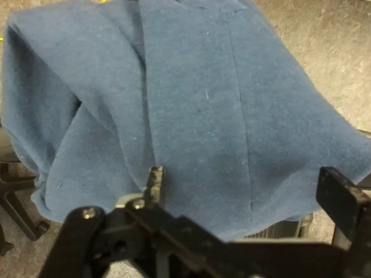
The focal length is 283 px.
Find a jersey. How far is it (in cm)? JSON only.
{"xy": [199, 96], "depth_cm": 15.8}
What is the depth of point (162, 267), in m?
0.098
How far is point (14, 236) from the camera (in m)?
1.418
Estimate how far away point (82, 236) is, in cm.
9.5
